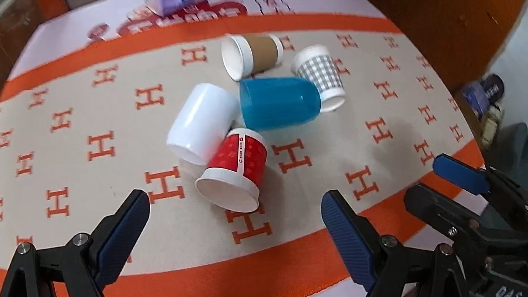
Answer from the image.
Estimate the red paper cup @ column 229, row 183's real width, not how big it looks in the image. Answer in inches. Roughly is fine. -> Roughly 2 inches.
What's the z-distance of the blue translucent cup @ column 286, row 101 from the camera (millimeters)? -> Its depth is about 285 millimeters.
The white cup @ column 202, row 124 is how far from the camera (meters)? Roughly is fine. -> Around 0.26 meters.
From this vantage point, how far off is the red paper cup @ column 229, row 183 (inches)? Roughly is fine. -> It's roughly 8 inches from the lens.
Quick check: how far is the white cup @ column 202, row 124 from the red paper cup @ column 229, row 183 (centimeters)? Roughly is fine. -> Looks like 8 centimeters.
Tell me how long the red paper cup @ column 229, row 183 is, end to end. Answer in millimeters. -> About 93 millimeters.
